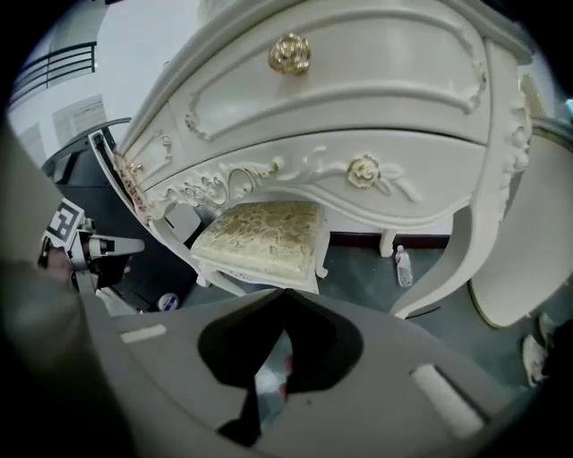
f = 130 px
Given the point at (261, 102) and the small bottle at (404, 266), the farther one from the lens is the small bottle at (404, 266).
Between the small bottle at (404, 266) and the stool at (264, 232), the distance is 67.7 centimeters.
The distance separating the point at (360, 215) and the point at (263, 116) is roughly 13.8 centimeters.
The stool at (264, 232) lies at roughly 31.6 centimeters from the camera.
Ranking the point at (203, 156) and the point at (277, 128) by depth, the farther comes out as the point at (203, 156).
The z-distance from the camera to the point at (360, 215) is 13.3 centimeters.
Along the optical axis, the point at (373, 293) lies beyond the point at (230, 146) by 35.8 centimeters.
